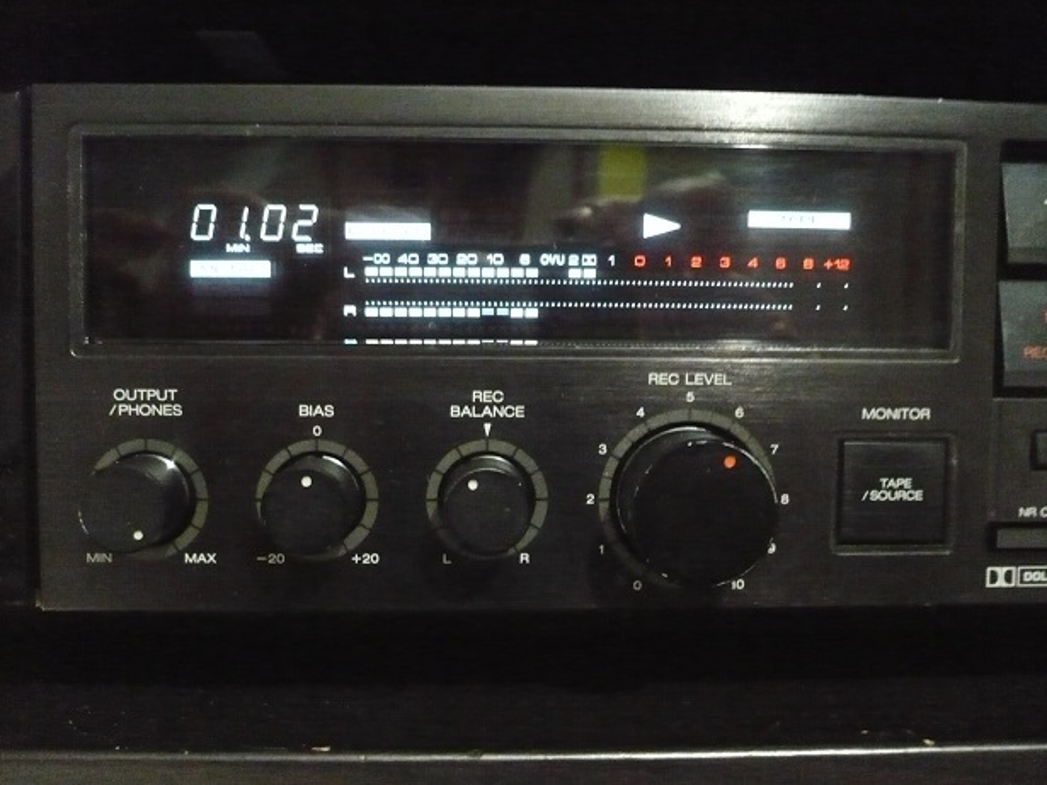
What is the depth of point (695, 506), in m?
0.193
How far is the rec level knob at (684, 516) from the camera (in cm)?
20.1
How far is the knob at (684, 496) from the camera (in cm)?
20.1
